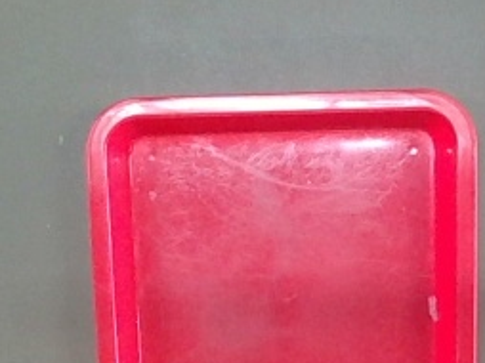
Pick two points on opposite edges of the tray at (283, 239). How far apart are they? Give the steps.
True span: about 26.5 cm
Edges: (98, 331), (474, 322)
Span in the image = sqrt((474 - 98)^2 + (331 - 322)^2) = 376 px
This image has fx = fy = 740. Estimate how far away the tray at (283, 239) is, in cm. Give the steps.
Depth = focal length * true span / span in the image = 740 * 26.5 / 376 = 52.2 cm
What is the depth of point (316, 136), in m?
0.528
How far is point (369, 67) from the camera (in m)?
0.522
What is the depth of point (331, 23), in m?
0.519
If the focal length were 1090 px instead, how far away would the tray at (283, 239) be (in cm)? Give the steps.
Depth = focal length * true span / span in the image = 1090 * 26.5 / 376 = 76.8 cm
